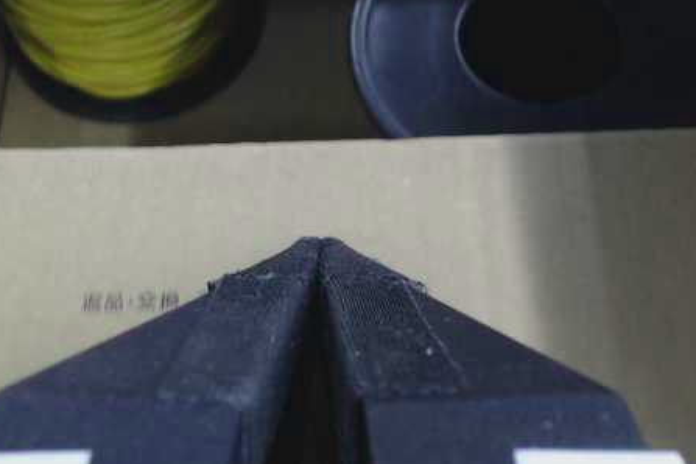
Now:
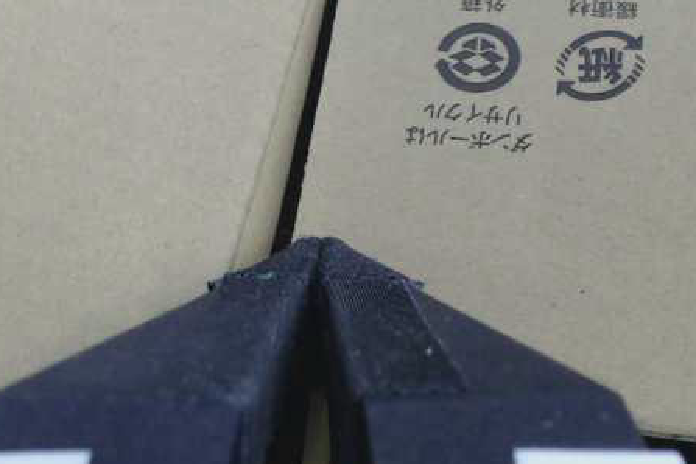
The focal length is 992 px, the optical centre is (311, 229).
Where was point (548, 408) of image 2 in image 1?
on the gripper
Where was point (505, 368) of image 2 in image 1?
on the gripper
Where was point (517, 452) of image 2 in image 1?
on the gripper
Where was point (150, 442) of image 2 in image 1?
on the gripper
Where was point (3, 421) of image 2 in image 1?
on the gripper
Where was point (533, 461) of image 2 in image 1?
on the gripper
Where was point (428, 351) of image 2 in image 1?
on the gripper
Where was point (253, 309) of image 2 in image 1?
on the gripper
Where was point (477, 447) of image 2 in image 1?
on the gripper
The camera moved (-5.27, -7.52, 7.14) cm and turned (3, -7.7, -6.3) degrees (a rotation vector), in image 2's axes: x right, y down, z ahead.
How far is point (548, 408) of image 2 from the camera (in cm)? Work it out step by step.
In image 1: it moves with the camera, so can't triangulate
Depth by eye ~ 7.5 cm
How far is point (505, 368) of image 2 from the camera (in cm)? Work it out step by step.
In image 1: it moves with the camera, so can't triangulate
Depth by eye ~ 8.6 cm
